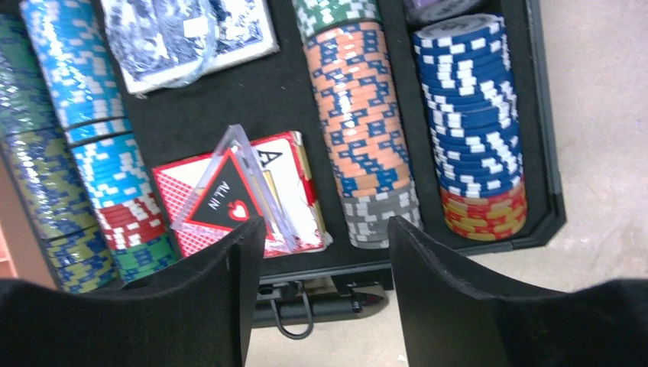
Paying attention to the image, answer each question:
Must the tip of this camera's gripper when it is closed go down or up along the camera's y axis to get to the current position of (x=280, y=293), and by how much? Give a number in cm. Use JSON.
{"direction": "down", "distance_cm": 4.9}

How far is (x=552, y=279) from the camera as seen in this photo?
0.717 feet

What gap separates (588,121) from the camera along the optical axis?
19.4 cm

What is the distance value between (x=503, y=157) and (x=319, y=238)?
98mm

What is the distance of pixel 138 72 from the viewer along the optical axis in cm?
17.8

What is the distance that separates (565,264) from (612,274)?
2.7 cm

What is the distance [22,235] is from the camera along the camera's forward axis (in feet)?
0.874

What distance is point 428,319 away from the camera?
88 millimetres

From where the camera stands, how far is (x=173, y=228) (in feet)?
0.628

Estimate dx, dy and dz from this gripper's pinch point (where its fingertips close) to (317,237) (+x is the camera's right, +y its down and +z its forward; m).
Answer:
(-0.005, 0.011, 0.030)

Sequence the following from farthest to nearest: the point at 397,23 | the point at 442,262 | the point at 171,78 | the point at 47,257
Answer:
the point at 47,257 > the point at 171,78 > the point at 397,23 > the point at 442,262

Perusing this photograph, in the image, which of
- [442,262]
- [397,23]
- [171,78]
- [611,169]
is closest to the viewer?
[442,262]

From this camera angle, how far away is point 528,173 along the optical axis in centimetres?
15.9

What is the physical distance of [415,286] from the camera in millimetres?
101

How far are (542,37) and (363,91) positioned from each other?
0.273 feet

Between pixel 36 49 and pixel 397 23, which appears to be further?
pixel 36 49

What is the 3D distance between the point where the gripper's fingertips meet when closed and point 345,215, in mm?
27

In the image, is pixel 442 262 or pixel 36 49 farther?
pixel 36 49

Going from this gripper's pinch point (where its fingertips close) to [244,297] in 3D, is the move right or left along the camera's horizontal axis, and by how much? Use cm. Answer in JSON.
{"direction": "left", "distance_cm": 2.7}

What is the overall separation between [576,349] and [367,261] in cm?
14.7

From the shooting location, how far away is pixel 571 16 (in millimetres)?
184

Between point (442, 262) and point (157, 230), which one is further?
point (157, 230)

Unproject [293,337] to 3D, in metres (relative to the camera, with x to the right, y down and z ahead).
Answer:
(-0.026, 0.106, 0.237)

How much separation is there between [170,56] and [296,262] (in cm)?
13.1

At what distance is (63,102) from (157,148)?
5.4 centimetres

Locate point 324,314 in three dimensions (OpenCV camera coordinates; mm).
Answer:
(-4, 88, 234)

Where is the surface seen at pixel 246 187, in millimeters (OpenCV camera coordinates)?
(-44, -1, 173)
